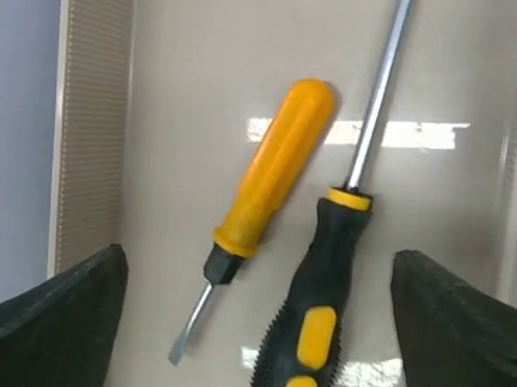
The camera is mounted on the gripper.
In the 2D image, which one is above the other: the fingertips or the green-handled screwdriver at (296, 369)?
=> the fingertips
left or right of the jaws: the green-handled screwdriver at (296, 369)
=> right
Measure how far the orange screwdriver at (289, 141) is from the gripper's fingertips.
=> 2.8 inches
